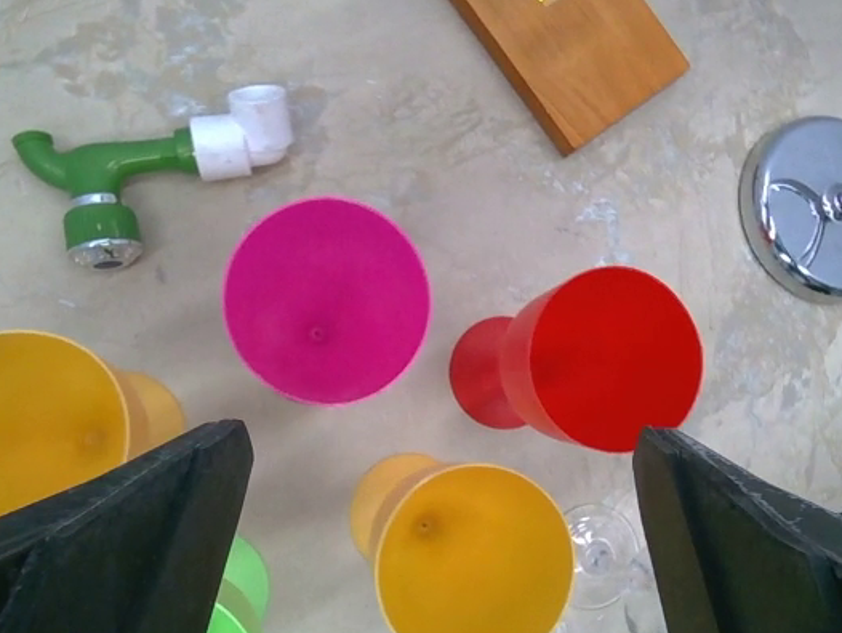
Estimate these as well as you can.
Image-space vertical direction of the pink cup seen at column 327, row 303 relative to the yellow cup seen at column 15, row 417: up or down?
a) up
b) down
a
Which way — right or left — should the gripper move to back off from the pink cup seen at column 327, row 303?
a) left
b) right
b
Would moving the gripper ahead by 40 millimetres carry its fingertips past the yellow cup seen at column 15, row 417?
a) No
b) Yes
a
Would translating the gripper in the image's +x direction increase its horizontal distance from the yellow cup seen at column 15, row 417?
a) Yes
b) No
a
Someone wants to drag the red cup seen at column 581, row 369 to the yellow cup seen at column 15, row 417. Do they drag it right or left in the picture?
a) left
b) right
a
